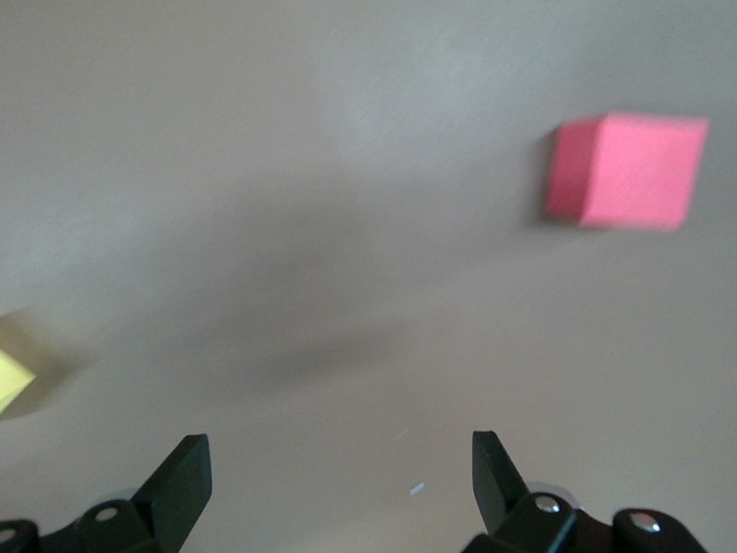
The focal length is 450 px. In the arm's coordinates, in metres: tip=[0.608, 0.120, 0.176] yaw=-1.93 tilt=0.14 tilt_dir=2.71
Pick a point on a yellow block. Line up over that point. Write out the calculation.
Yellow block: pixel (16, 377)
Going straight down, the gripper lands at: (356, 298)
Offset right in the image ≈ -0.260 m
Offset up in the image ≈ -0.056 m
Image right, in the arm's axes = (cos(yaw), sin(yaw)) = (cos(-1.93), sin(-1.93)) = (-0.352, -0.936)
Image up, in the arm's axes = (-sin(yaw), cos(yaw)) = (0.936, -0.352)
Move = offset right × image right + offset up × image up = -0.260 × (-0.352, -0.936) + (-0.056) × (0.936, -0.352) = (0.039, 0.263) m
New position = tip + move = (0.608, 0.120) + (0.039, 0.263) = (0.647, 0.383) m
Length of the move = √(0.039² + 0.263²) = 0.266 m
Lined up to begin with (within 0.02 m)? 0.266 ≥ 0.02, so no
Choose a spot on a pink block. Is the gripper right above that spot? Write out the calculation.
Pink block: pixel (625, 167)
Going straight down, the gripper lands at: (356, 298)
Offset right in the image ≈ 0.159 m
Offset up in the image ≈ 0.096 m
Image right, in the arm's axes = (cos(yaw), sin(yaw)) = (cos(-1.93), sin(-1.93)) = (-0.352, -0.936)
Image up, in the arm's axes = (-sin(yaw), cos(yaw)) = (0.936, -0.352)
Move = offset right × image right + offset up × image up = 0.159 × (-0.352, -0.936) + 0.096 × (0.936, -0.352) = (0.034, -0.183) m
New position = tip + move = (0.608, 0.120) + (0.034, -0.183) = (0.642, -0.063) m
Length of the move = √(0.034² + (-0.183)²) = 0.186 m
Lined up (within 0.02 m)? 0.186 ≥ 0.02, so no
